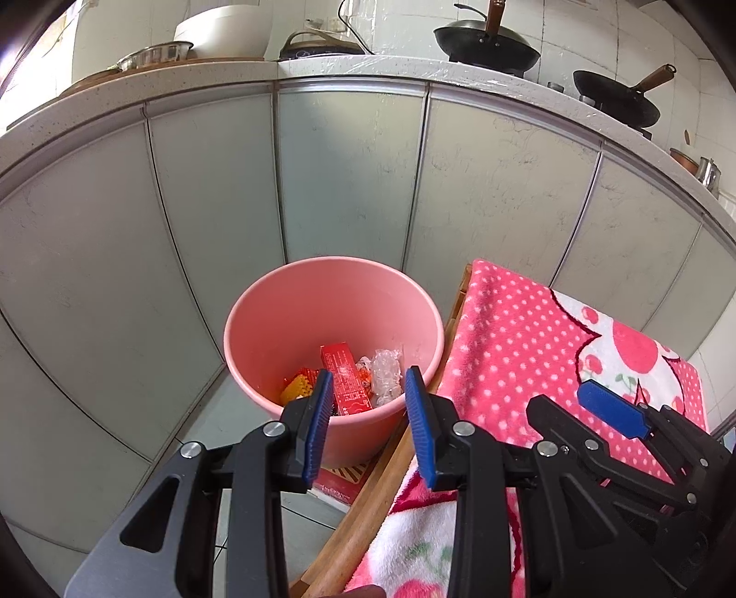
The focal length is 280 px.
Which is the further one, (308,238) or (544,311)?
(308,238)

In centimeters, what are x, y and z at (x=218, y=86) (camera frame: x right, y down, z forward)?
(-29.9, -43.1, 38.1)

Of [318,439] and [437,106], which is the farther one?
[437,106]

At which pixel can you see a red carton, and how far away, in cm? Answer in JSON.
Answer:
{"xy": [345, 377], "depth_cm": 36.6}

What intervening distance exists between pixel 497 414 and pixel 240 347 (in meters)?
0.254

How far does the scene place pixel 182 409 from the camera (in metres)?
0.567

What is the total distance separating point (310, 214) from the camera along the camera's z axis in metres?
0.752

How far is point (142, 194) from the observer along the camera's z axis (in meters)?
0.339

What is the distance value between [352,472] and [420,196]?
57.5 centimetres

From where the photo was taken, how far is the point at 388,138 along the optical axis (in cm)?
55.2

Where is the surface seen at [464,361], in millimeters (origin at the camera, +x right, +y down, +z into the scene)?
(84, 51, 234)

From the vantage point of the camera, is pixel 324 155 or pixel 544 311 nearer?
pixel 544 311

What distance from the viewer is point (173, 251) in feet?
1.482

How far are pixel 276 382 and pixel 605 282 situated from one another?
784mm

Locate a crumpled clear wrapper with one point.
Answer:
(385, 375)

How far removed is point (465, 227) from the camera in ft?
2.044

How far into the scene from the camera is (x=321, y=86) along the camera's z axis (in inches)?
19.99

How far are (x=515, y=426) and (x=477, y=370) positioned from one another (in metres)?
0.064

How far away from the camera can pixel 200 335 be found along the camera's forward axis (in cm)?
59.2
